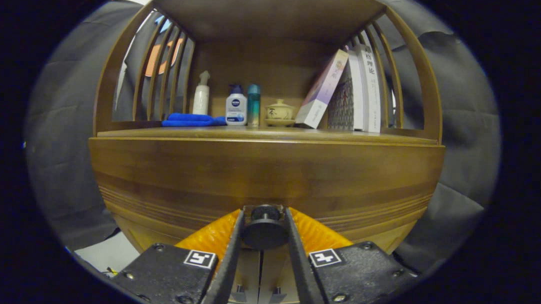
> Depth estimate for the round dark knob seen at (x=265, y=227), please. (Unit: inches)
Around 4.3 in.
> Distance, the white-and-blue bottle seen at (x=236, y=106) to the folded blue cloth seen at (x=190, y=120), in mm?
Around 143 mm.
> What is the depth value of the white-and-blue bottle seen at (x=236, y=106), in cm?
Around 43.5 cm.
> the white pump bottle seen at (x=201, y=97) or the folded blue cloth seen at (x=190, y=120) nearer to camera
The folded blue cloth.
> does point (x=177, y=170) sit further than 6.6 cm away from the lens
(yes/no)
Yes.
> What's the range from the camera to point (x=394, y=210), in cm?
Around 15.5 cm.
